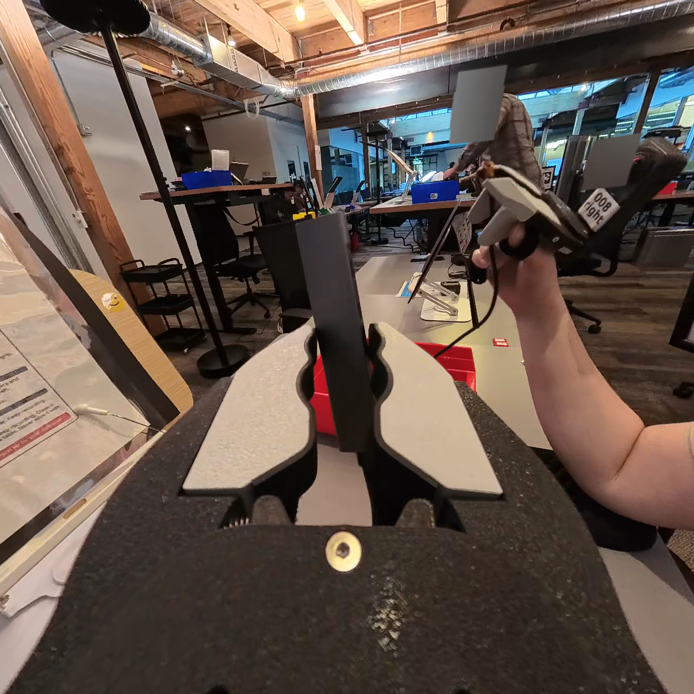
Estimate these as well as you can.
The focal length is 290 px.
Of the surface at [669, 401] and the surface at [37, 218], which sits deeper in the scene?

the surface at [37, 218]

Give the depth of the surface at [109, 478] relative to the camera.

1.0 feet

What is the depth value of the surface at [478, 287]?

4.2 feet

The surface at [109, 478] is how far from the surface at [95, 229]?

9.6 feet

